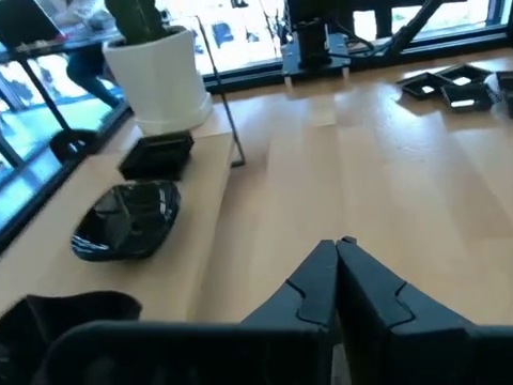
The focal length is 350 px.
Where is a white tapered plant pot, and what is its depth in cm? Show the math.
Position in the image: (156, 75)
Edge pixels: (124, 92), (198, 71)
Size in the image = sqrt((198 - 124)^2 + (92 - 71)^2) = 77 px
True size: about 11.7 cm
Distance from the camera = focal length * true size / size in the image = 350 * 11.7 / 77 = 53.2 cm
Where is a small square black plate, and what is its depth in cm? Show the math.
Position in the image: (156, 160)
Edge pixels: (127, 155), (188, 155)
Size in the image = 188 - 127 = 61 px
True size: about 6.6 cm
Distance from the camera = focal length * true size / size in the image = 350 * 6.6 / 61 = 37.9 cm
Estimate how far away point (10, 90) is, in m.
3.088
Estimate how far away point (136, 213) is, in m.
0.293
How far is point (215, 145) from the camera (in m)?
0.412
